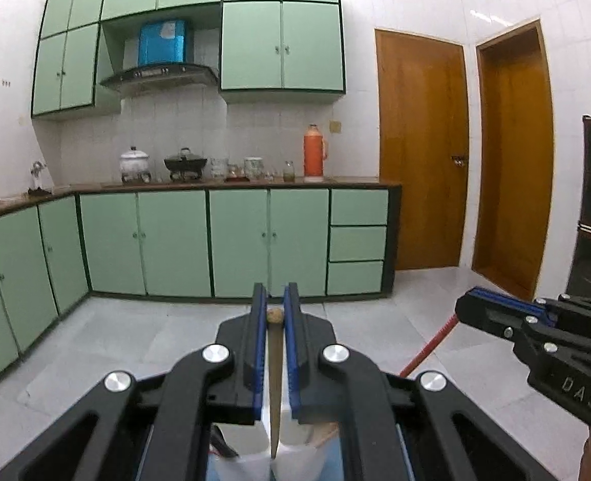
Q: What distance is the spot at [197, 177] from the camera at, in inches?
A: 78.6 in
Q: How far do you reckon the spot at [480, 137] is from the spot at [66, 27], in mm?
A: 3419 mm
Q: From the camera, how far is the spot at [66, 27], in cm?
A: 142.3 cm
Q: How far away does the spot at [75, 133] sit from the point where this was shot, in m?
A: 2.046 m
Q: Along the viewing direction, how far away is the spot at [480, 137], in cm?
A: 225.9 cm
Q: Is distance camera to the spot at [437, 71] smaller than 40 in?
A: no
